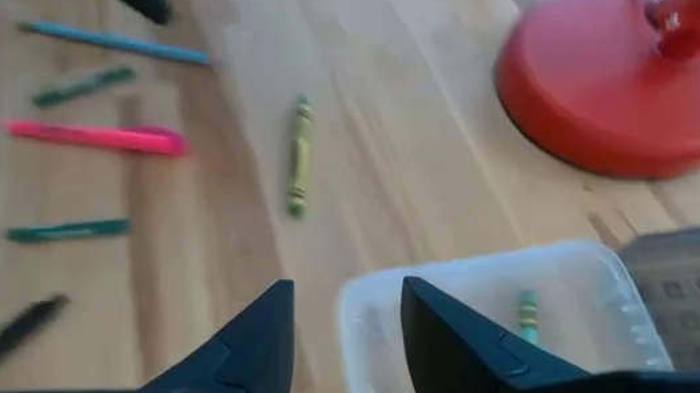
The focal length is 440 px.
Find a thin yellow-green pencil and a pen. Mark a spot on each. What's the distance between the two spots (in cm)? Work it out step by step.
Thin yellow-green pencil: at (303, 115), depth ≈ 29.3 cm
Pen: at (107, 227), depth ≈ 26.5 cm
Gap across the image ≈ 14.2 cm
Depth gap = 29.3 − 26.5 = 2.8 cm
Total distance = √(gap across the image² + depth gap²) = √(14.2² + 2.8²) = 14.5 cm
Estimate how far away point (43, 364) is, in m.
0.236
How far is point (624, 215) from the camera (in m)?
0.249
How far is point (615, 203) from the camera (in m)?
0.252
